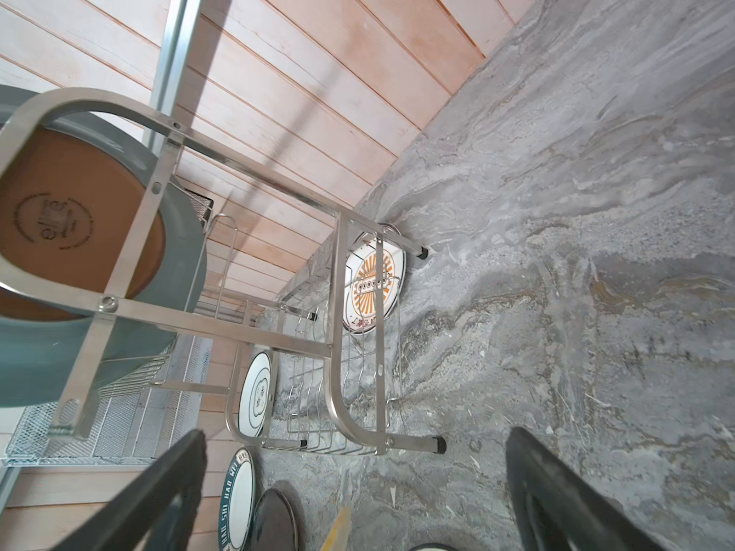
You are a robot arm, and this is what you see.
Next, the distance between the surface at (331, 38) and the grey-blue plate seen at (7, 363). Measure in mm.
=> 494 mm
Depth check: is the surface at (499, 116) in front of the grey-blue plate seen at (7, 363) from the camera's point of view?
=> no
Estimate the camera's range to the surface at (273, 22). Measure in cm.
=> 42.7 cm
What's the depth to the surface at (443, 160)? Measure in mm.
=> 474 mm
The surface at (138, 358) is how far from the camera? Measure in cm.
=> 22.7 cm
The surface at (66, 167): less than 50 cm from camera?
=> yes
